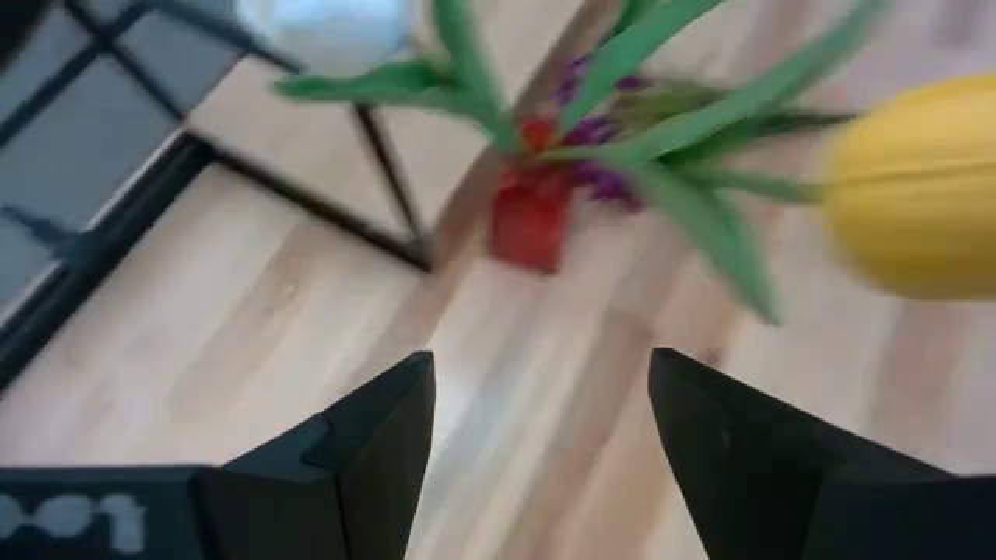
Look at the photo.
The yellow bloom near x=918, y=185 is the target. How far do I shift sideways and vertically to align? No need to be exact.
2 in to the right; 2 in up
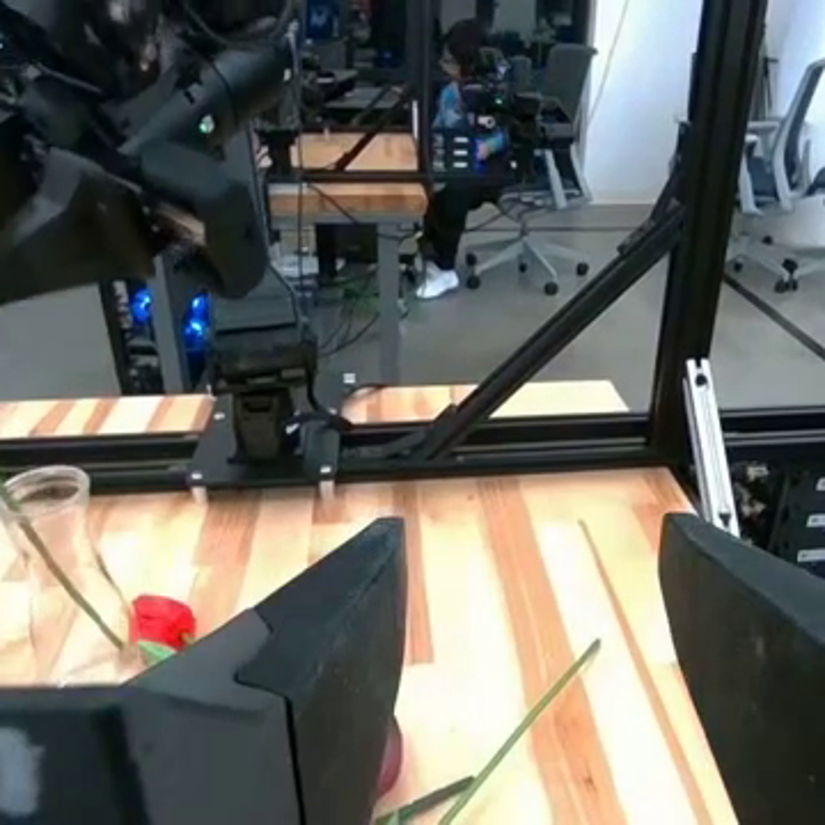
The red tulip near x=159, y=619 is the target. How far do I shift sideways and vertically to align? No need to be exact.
8 in to the left; 9 in down
